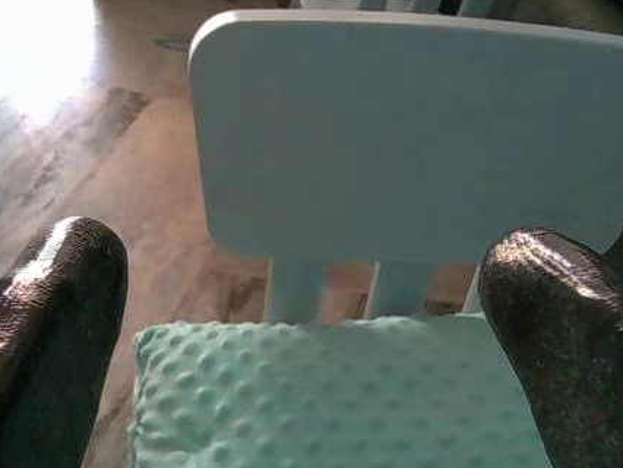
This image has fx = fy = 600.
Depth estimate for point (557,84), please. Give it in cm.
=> 43.6
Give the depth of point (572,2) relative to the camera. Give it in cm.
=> 103.9
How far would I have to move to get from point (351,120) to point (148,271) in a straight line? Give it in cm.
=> 72.6
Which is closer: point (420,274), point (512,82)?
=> point (512,82)
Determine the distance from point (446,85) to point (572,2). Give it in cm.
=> 77.0
